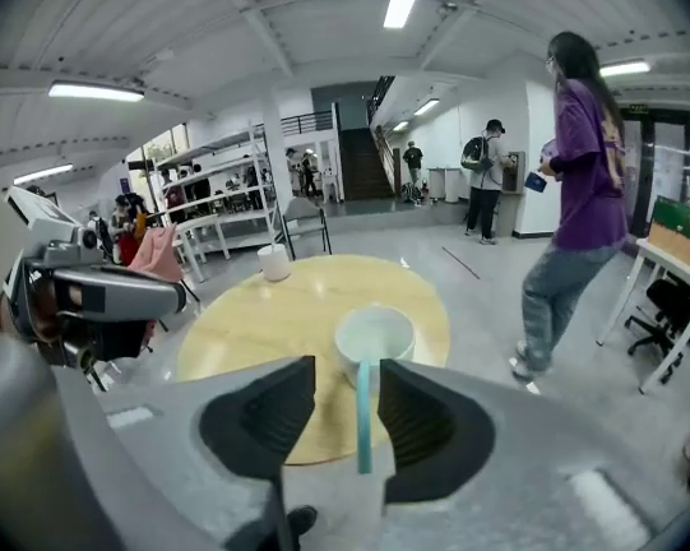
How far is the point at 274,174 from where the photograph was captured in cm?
299.5

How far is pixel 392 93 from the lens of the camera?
361.3cm

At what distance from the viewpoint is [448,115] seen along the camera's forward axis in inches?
136.15

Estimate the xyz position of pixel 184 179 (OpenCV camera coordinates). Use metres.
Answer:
(-2.661, -1.557, 2.413)

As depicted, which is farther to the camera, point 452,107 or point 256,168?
point 452,107

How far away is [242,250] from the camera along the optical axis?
10.673ft

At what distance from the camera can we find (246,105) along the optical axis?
4875 millimetres

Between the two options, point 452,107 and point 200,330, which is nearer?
point 200,330

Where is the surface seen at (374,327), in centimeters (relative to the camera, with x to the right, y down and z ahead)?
(4.3, 7.6, 27.7)

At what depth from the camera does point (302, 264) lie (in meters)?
0.659

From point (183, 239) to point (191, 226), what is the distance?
0.651 ft

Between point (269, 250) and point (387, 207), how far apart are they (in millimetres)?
3764

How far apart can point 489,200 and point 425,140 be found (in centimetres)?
417.0

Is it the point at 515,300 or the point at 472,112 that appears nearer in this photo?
the point at 515,300

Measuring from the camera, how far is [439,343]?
0.306 meters

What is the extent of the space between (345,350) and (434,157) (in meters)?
6.077

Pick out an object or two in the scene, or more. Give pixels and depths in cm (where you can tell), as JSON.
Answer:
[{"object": "straw", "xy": [365, 417]}, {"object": "cup", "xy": [375, 329], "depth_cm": 27.5}]

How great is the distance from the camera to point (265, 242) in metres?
3.099
